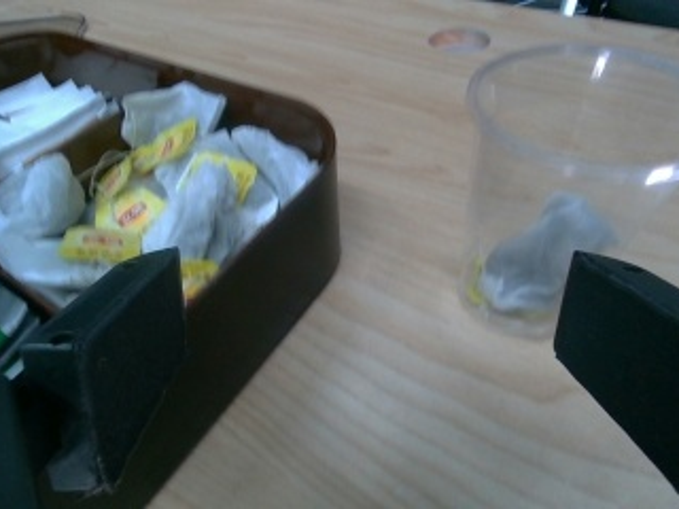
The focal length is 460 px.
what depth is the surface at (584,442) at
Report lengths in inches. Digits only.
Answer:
6.4
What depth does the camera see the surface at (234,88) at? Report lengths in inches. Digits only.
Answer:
8.5
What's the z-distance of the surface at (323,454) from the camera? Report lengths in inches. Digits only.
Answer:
6.4
